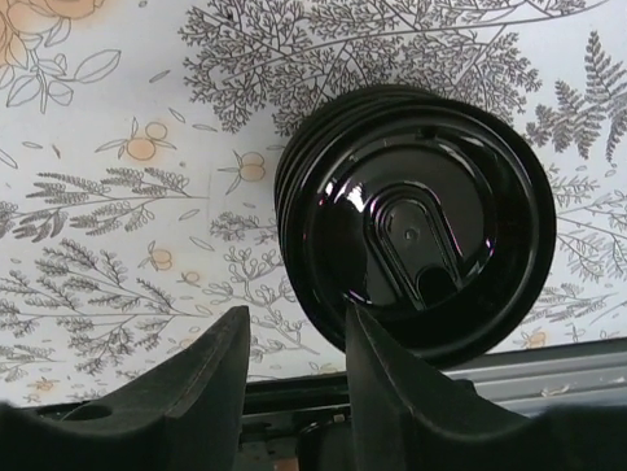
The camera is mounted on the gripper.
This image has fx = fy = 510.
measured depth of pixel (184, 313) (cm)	27.8
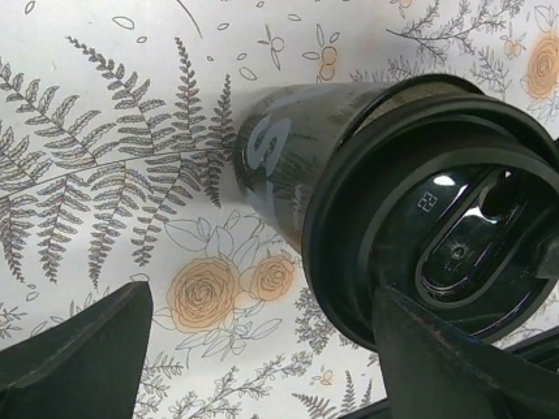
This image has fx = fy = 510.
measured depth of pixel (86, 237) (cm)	21.3
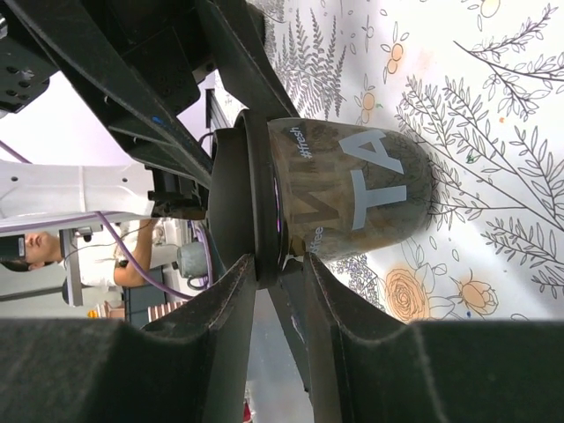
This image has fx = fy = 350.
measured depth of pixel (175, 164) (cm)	19.6
